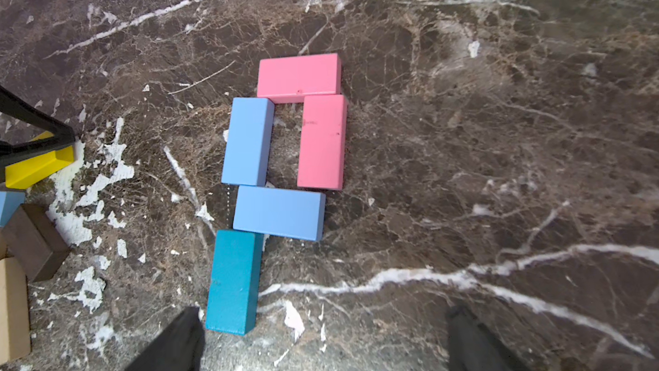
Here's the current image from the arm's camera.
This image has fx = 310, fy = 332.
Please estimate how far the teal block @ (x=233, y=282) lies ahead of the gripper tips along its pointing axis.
0.084 metres
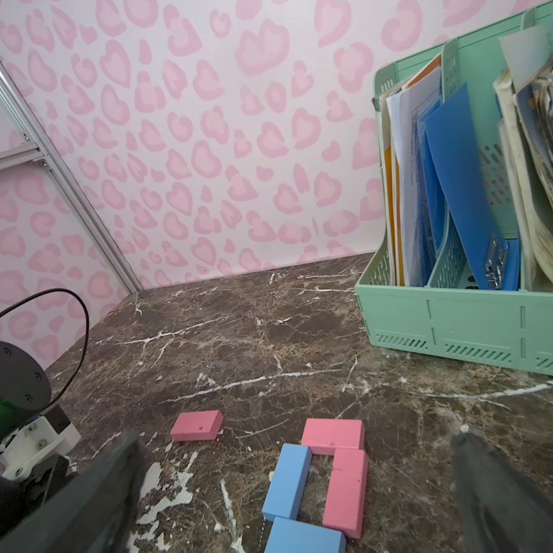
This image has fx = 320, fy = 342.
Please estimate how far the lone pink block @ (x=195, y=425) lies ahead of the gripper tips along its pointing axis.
0.205 metres
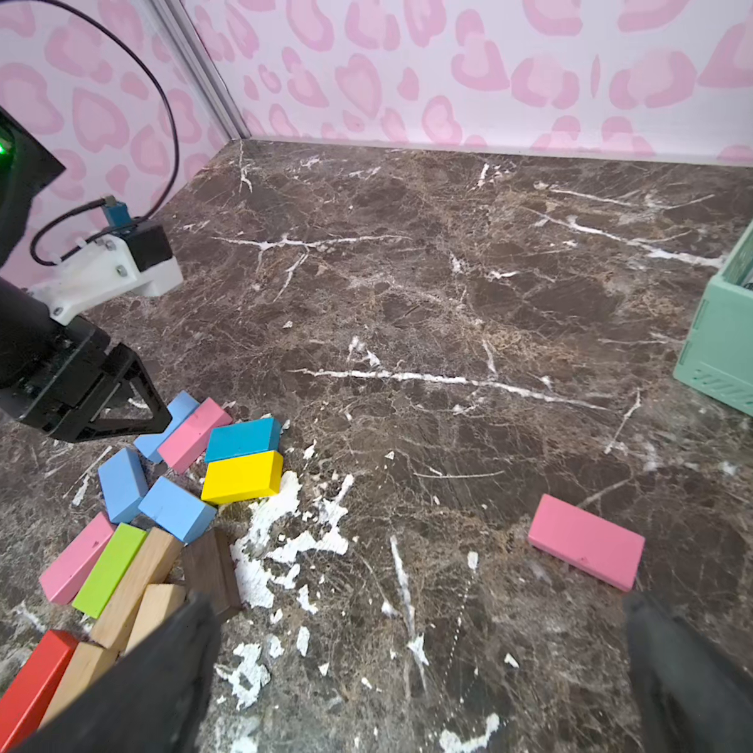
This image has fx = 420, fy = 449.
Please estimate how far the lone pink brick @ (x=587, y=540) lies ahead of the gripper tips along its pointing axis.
0.122 metres
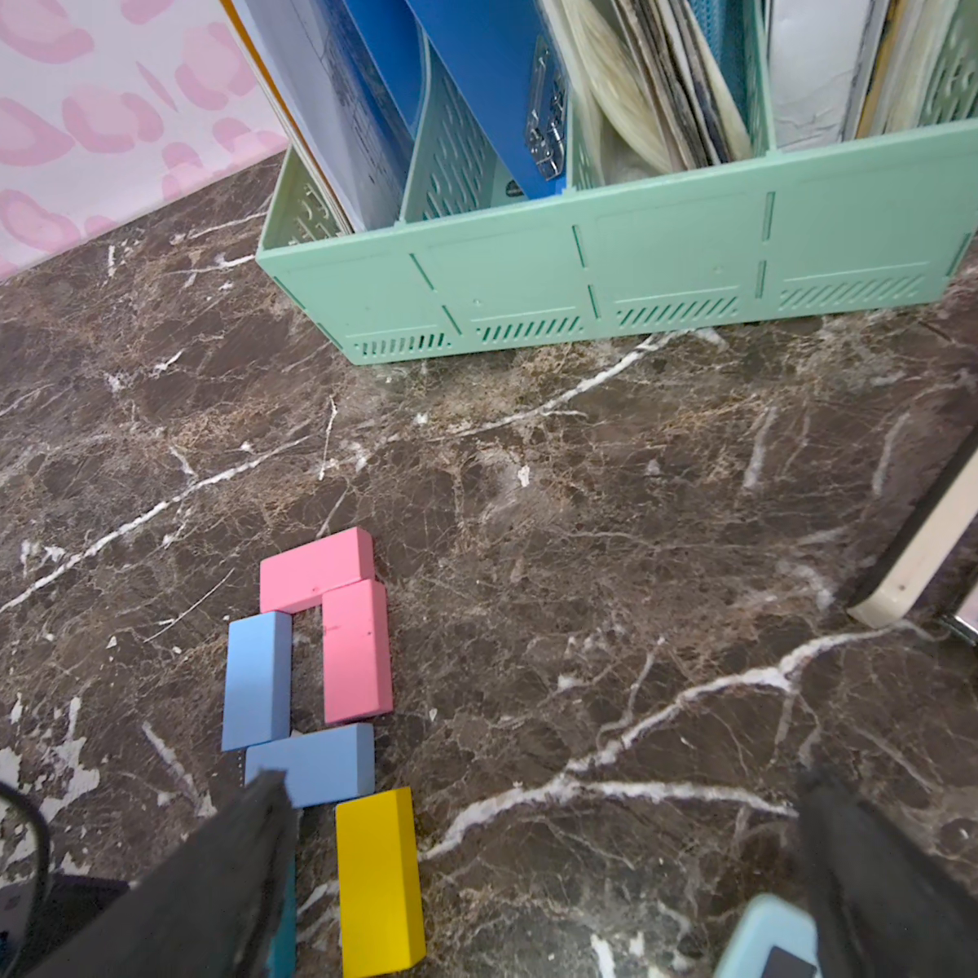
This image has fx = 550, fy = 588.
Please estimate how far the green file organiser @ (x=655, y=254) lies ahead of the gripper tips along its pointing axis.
0.208 metres
